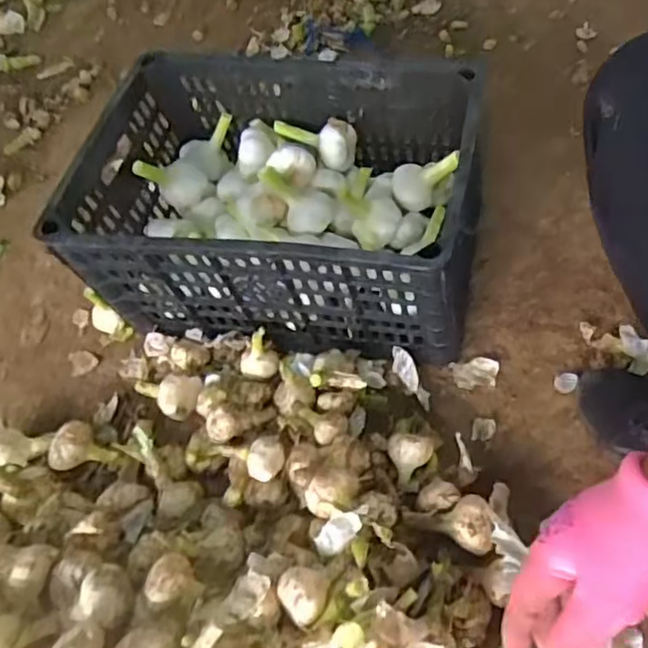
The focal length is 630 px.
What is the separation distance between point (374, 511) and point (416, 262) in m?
0.252

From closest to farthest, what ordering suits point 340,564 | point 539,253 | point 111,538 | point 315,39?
point 340,564 → point 111,538 → point 539,253 → point 315,39

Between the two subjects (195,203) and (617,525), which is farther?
(195,203)

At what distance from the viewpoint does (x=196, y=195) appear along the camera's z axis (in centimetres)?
88.1

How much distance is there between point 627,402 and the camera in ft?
2.096

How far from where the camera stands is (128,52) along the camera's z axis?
1.260m

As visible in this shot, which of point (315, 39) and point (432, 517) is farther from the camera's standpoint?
point (315, 39)

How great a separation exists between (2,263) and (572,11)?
3.485ft

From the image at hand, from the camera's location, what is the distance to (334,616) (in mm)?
594

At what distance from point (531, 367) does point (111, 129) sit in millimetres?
593

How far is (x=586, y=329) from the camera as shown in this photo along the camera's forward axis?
746 millimetres

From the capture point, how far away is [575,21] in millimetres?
1071

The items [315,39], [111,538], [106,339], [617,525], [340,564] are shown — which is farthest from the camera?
[315,39]

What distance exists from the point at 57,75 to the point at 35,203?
1.092 ft

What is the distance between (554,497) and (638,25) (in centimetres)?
95.3

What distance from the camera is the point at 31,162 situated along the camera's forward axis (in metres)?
1.157

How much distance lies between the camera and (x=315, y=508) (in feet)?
2.112

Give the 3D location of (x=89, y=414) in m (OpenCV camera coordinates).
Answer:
(-0.289, 0.111, 0.894)

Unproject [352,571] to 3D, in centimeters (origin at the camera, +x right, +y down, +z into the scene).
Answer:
(3.3, 23.2, 62.2)

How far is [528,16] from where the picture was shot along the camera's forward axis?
1100 mm

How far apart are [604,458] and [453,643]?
0.260m

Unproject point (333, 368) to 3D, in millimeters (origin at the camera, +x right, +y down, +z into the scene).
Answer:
(17, 52, 773)
